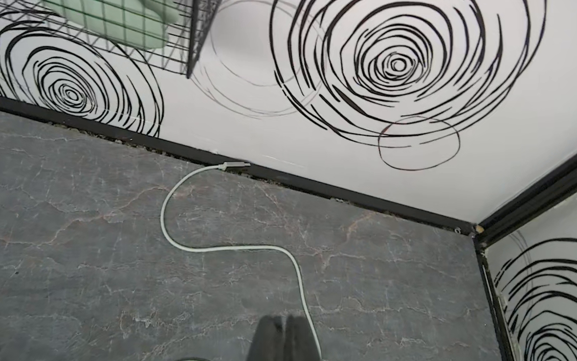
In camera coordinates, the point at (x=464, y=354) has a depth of 20.3 inches.
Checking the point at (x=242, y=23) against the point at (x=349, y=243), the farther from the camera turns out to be the point at (x=349, y=243).
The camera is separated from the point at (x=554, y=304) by 21.0 inches.
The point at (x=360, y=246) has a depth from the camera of 22.0 inches.
